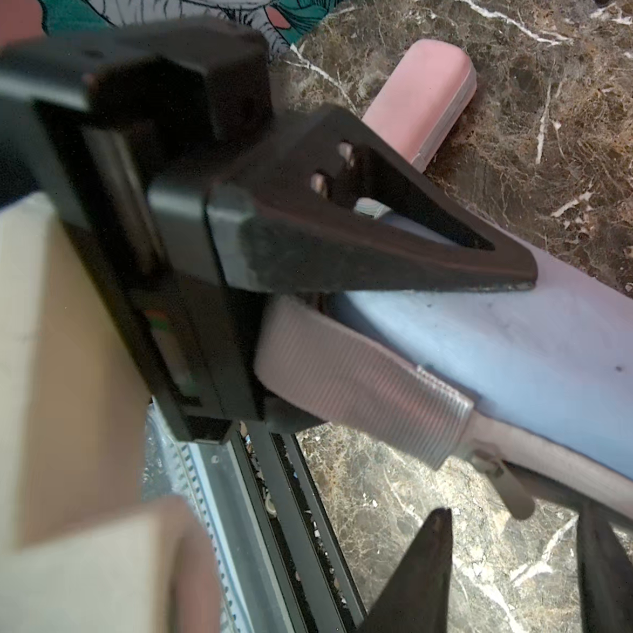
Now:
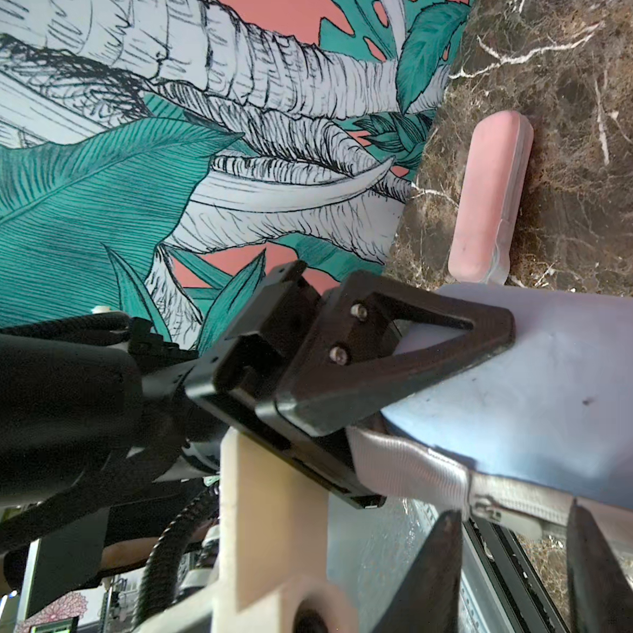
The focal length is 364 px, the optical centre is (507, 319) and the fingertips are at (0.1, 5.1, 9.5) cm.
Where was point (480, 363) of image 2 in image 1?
[497, 291]
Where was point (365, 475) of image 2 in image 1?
[283, 374]
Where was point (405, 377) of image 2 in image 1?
[418, 263]
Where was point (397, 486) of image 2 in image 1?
[339, 403]
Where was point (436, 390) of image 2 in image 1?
[440, 299]
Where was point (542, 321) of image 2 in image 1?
[557, 279]
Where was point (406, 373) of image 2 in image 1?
[421, 258]
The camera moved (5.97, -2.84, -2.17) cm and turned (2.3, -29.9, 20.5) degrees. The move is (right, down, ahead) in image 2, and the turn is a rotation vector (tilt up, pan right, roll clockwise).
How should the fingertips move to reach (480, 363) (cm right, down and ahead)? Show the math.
Match in image 1: (497, 291)
Lens distortion: small
With the camera's turn undone = (497, 291) rotated by (-2.3, 29.9, -20.5) degrees = (690, 272)
Disparity in x = 690 - 480 = 210 px
Pixels from centre = 690 - 507 = 183 px
Depth = (focal length * move right - pixels from centre * move ahead) / disparity = (364 * 5.97 - 183 * (-2.17)) / 210 = (2173.08 - (-397.11)) / 210 = 2570.19 / 210 = 12.2 cm
Right of the camera = (x - centre x) * depth / focal length = (480 - 507) * 12.2 / 364 = -0.9 cm
Down from the camera = (y - centre y) * depth / focal length = (363 - 319) * 12.2 / 364 = 1.5 cm
From the fingertips = (right, down, depth) - fingertips = (-0.9, 1.5, 12.2) - (0.1, 5.1, 9.5) = (-1.0, -3.6, 2.7) cm
Would closing now pinch that exact spot? no
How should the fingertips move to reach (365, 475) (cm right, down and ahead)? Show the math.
Match in image 1: (283, 374)
Lens distortion: small
With the camera's turn undone = (283, 374) rotated by (-2.3, 29.9, -20.5) degrees = (522, 415)
Disparity in x = 522 - 365 = 157 px
Pixels from centre = 522 - 507 = 15 px
Depth = (focal length * move right - pixels from centre * move ahead) / disparity = (364 * 5.97 - 15 * (-2.17)) / 157 = (2173.08 - (-32.55)) / 157 = 2205.63 / 157 = 14.0 cm
Right of the camera ~ -5.5 cm
Down from the camera ~ 5.6 cm
From the fingertips = (right, down, depth) - fingertips = (-5.5, 5.6, 14.0) - (0.1, 5.1, 9.5) = (-5.6, 0.5, 4.5) cm
Would closing now pinch that exact spot? no
